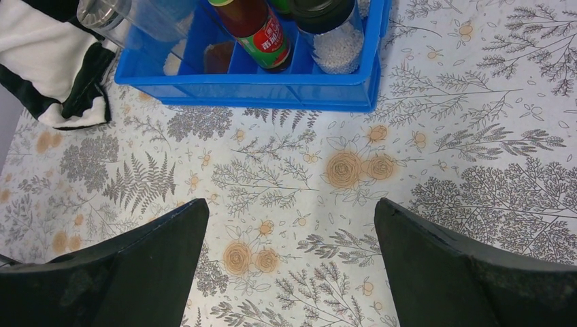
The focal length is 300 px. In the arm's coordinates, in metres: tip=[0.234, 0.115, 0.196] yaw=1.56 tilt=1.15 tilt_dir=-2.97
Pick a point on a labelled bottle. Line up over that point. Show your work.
Labelled bottle: at (249, 18)
Going straight down, the gripper lands at: (359, 221)
Gap right in the image: about -0.080 m
Gap up in the image: about 0.201 m
Image right, in the arm's axes = (cos(yaw), sin(yaw)) = (cos(1.56), sin(1.56)) = (0.011, 1.000)
Image up, in the arm's axes = (-sin(yaw), cos(yaw)) = (-1.000, 0.011)
Move = gap right * image right + gap up * image up = -0.080 * (0.011, 1.000) + 0.201 * (-1.000, 0.011) = (-0.202, -0.078) m
New position = tip + move = (0.234, 0.115) + (-0.202, -0.078) = (0.032, 0.037) m
Length of the move = sqrt((-0.202)^2 + (-0.078)^2) = 0.217 m
Lined up before moving (within 0.02 m)? 0.217 >= 0.02, so no
